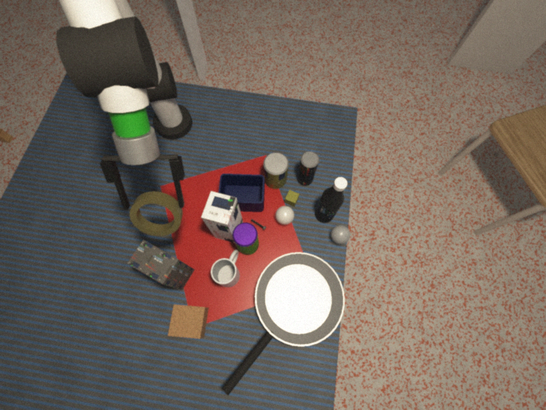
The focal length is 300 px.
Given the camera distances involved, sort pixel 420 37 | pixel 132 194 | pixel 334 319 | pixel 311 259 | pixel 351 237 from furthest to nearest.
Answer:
pixel 420 37 > pixel 351 237 > pixel 132 194 > pixel 311 259 > pixel 334 319

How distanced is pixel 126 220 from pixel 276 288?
50.3 cm

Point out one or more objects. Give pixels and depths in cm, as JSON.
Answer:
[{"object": "pan", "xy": [295, 305], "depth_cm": 82.9}, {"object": "block", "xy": [291, 198], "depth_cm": 90.8}, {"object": "can", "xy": [307, 168], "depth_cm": 84.5}]

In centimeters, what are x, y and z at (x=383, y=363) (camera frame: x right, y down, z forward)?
(51.8, 73.8, 138.9)

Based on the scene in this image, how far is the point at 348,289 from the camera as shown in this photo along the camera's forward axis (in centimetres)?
150.3

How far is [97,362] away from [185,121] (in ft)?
2.447

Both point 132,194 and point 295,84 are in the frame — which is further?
point 295,84

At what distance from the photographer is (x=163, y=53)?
203.2 centimetres

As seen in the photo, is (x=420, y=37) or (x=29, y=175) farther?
(x=420, y=37)

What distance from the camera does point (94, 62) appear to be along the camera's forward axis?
16.17 inches

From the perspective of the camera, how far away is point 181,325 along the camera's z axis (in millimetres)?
763

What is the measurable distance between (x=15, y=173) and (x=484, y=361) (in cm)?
205.7

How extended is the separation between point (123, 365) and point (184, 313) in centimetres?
21.1

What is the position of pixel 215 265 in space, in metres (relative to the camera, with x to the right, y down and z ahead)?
(-0.152, 0.159, 0.783)

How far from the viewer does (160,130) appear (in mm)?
986

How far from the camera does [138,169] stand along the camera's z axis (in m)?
0.974

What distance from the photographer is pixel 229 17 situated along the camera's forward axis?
2160mm

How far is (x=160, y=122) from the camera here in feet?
3.271
